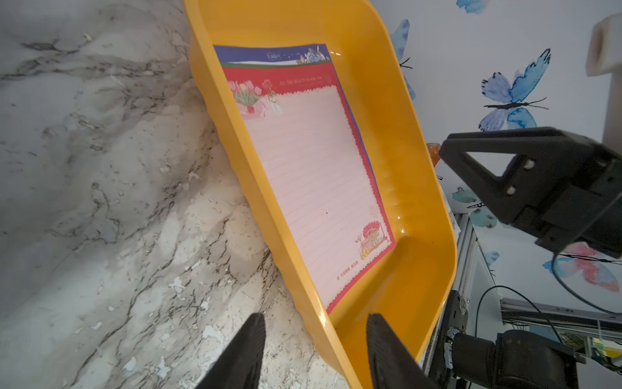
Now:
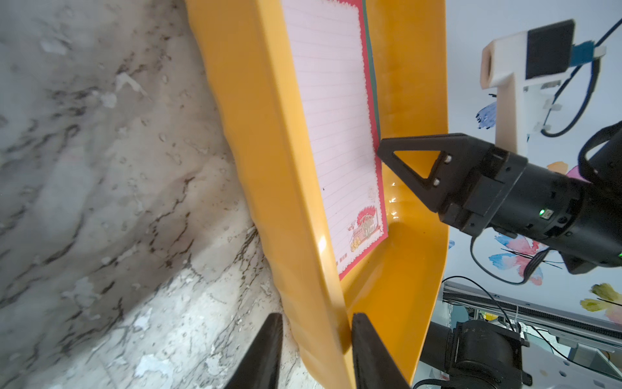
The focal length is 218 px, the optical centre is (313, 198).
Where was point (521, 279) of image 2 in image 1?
[592, 286]
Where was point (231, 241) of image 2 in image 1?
[254, 256]
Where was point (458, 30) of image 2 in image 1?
[439, 61]
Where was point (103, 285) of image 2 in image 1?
[185, 282]
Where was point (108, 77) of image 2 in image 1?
[185, 176]
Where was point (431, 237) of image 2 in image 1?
[440, 246]
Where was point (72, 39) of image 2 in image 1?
[171, 163]
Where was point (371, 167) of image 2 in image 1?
[369, 190]
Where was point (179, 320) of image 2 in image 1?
[225, 306]
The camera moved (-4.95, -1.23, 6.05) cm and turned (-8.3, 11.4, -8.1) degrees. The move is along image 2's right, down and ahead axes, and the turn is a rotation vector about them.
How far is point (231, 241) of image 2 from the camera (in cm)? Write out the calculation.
Same point in image 1: (254, 256)
Lens distortion: small
Without the rotation = (254, 256) rotated by (8.3, -11.4, 8.1) degrees = (200, 214)
Parallax in x = 200 - 231 = -31 px
Pixels from centre = 200 - 313 = -113 px
Depth = (focal length * move right - pixels from centre * move ahead) / parallax = (218 * (-4.95) - (-113) * 6.05) / (-31) = (-1079.1 - (-683.65)) / (-31) = -395.45 / (-31) = 12.8 cm
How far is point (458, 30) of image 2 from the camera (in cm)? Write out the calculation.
Same point in image 1: (439, 61)
Lens distortion: small, but non-square pixels can throw off triangulation
Depth ~ 37.2 cm
